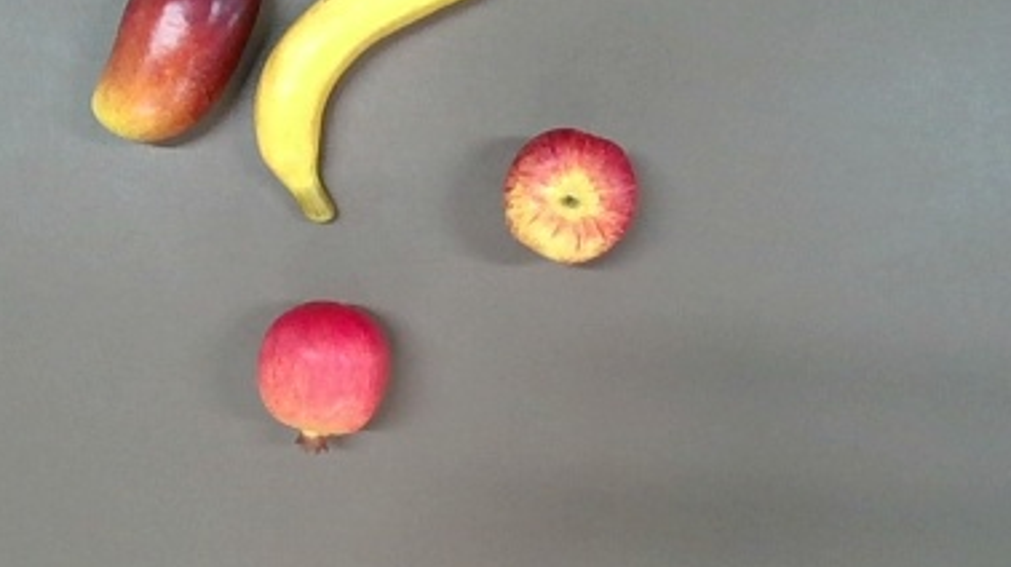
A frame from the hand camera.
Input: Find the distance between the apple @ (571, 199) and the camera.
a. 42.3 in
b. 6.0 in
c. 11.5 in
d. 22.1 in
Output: d.
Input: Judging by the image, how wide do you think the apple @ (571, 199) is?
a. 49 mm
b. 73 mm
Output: b.
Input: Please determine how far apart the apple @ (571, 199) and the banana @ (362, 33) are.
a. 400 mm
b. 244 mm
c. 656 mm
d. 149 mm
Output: d.
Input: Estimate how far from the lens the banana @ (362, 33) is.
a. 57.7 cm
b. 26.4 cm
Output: a.
